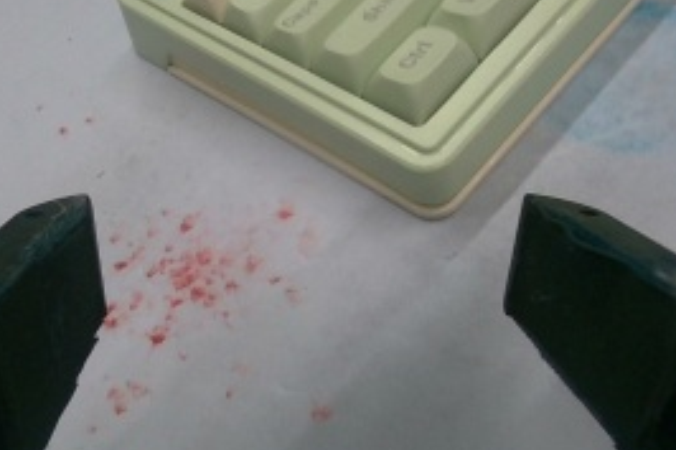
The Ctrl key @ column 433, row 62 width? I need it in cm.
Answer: 2.2 cm
